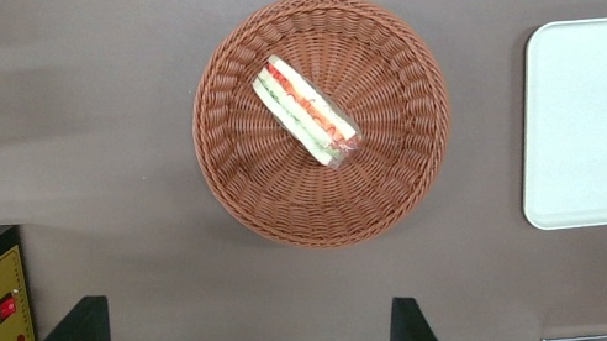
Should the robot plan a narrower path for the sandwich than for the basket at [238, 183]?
Yes
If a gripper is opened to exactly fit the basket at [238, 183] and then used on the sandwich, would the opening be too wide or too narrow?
Too wide
